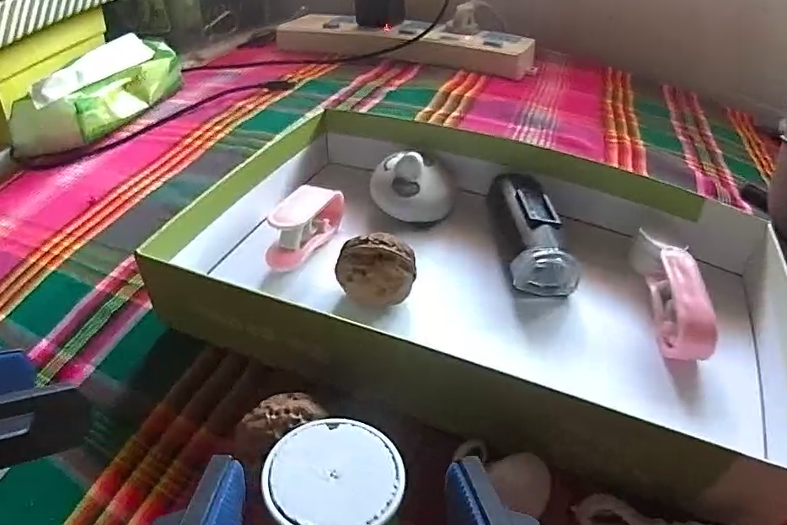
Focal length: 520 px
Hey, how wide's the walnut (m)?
0.029
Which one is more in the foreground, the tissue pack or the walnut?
walnut
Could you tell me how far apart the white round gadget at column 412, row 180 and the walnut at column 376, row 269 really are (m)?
0.069
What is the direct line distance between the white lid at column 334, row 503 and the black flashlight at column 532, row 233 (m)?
0.139
